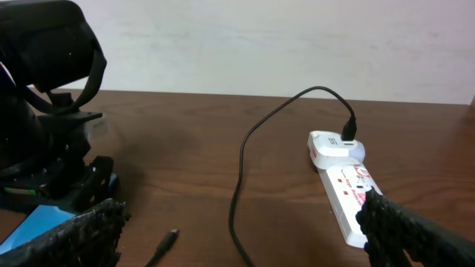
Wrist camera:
- The power strip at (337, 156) — left of the gripper or not?
= No
- How far away does the power strip sit from the point where this was shot (millimeters)?
= 326
